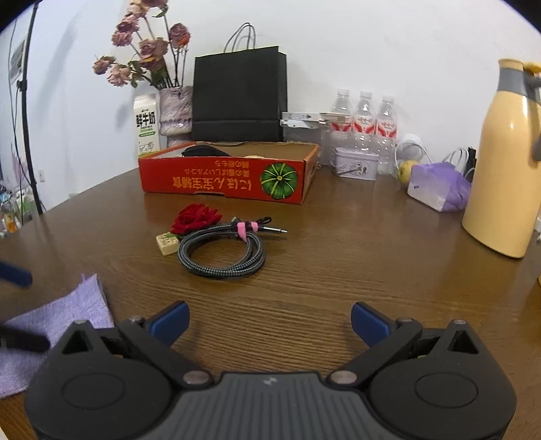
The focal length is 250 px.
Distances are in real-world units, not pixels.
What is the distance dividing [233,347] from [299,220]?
21.9 centimetres

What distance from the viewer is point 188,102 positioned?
607 millimetres

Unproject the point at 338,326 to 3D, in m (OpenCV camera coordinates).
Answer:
(0.050, 0.062, 0.178)

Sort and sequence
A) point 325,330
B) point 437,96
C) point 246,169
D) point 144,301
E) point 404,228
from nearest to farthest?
1. point 325,330
2. point 144,301
3. point 404,228
4. point 246,169
5. point 437,96

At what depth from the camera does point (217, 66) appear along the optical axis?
537 mm

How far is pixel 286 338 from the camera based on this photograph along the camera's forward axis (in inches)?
6.63

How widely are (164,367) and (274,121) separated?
0.613m

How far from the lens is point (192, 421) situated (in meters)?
0.039

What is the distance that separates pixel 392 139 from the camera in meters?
0.566

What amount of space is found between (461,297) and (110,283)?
354mm

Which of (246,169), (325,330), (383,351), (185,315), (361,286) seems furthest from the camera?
(246,169)

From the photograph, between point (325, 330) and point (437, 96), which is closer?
point (325, 330)

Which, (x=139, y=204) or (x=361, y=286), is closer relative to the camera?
(x=361, y=286)

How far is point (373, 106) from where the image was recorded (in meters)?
0.572

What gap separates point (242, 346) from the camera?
0.529ft

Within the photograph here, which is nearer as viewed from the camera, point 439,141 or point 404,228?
point 404,228

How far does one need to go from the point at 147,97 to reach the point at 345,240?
709 millimetres

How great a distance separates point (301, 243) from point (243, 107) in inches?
18.25

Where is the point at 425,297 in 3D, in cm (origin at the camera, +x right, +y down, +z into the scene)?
(14.5, 5.1, 20.2)

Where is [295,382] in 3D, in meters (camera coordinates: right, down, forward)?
(0.006, 0.033, 0.054)

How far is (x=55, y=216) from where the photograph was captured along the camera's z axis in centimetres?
37.5

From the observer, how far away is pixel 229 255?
262mm

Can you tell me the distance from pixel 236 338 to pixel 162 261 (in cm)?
13.1
